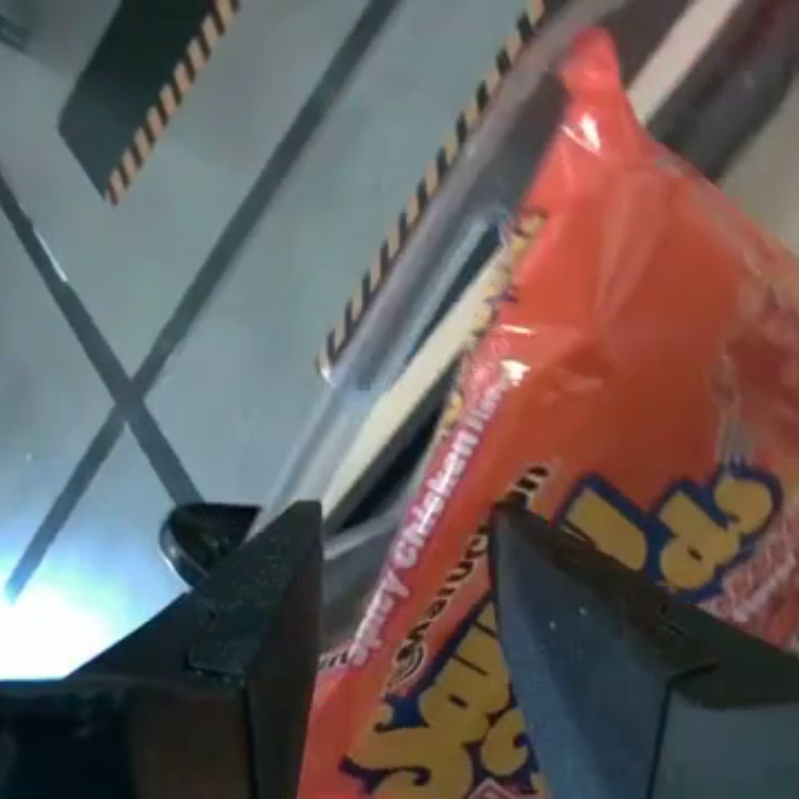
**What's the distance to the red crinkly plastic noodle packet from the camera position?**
4.7 inches.

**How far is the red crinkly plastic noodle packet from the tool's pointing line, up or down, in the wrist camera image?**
Up: 0.5 inches.

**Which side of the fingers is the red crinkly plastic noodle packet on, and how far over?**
Right: 2.0 inches.

